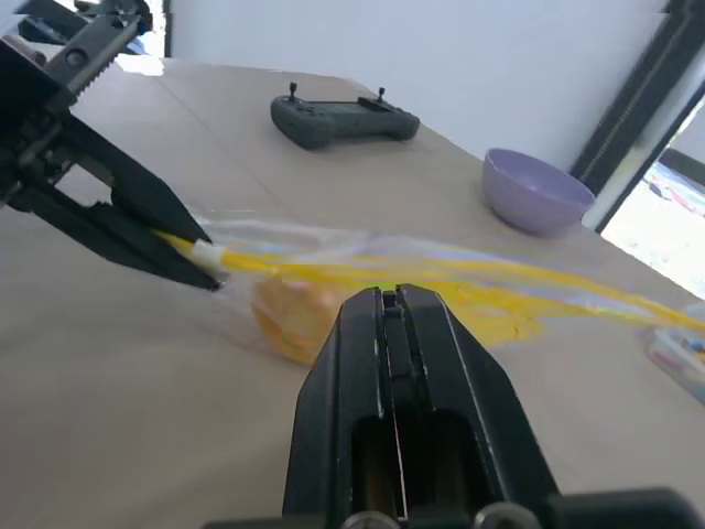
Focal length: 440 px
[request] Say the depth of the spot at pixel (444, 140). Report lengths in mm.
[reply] 675 mm.
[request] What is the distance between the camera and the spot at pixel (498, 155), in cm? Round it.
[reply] 51 cm.
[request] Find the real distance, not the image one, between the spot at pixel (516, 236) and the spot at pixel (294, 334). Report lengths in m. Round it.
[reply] 0.33 m.
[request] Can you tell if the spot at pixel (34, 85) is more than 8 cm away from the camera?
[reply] Yes.
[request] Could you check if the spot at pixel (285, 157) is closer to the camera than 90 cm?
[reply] Yes.
